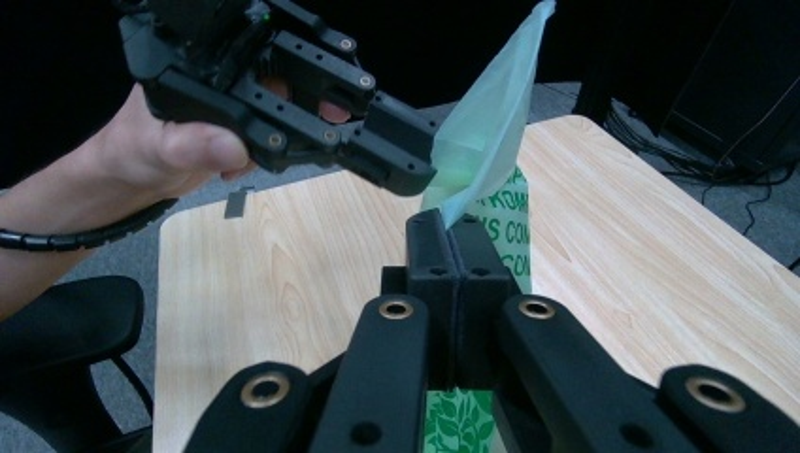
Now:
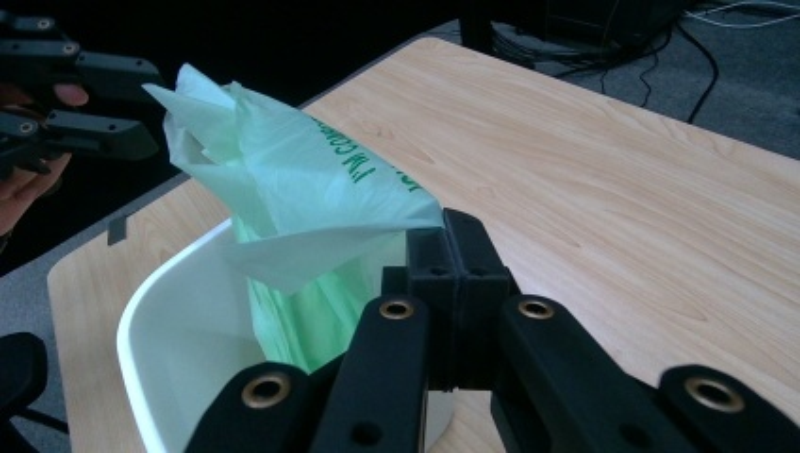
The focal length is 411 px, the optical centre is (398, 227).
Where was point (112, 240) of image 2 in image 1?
[229, 213]
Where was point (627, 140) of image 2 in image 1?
[792, 321]
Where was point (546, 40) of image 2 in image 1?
[658, 133]
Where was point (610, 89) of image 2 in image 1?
[711, 206]
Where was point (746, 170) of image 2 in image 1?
out of view
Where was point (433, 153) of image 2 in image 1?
[571, 250]
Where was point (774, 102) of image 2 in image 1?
out of view
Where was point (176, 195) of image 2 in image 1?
[298, 189]
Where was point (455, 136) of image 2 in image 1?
[598, 240]
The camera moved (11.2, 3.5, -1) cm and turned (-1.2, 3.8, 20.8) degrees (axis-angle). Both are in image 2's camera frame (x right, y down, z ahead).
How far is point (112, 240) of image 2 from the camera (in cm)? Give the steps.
Same point in image 1: (229, 213)
Lens distortion: small
Corrected for the turn = (229, 213) rotated by (1.2, -3.8, -20.8) degrees = (202, 272)
Parallax in x = 202 - 112 = 90 px
Pixels from centre = 202 - 398 = -196 px
Depth = (focal length * move right - pixels from centre * move ahead) / parallax = (411 * 11.2 - (-196) * (-1)) / 90 = (4603.2 - 196) / 90 = 4407.2 / 90 = 49.0 cm
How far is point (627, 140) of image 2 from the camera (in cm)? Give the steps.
Same point in image 1: (792, 321)
Lens distortion: small
Corrected for the turn = (792, 321) rotated by (1.2, -3.8, -20.8) degrees = (748, 175)
Parallax in x = 748 - 627 = 121 px
Pixels from centre = 748 - 398 = 350 px
Depth = (focal length * move right - pixels from centre * move ahead) / parallax = (411 * 11.2 - 350 * (-1)) / 121 = (4603.2 - (-350)) / 121 = 4953.2 / 121 = 40.9 cm
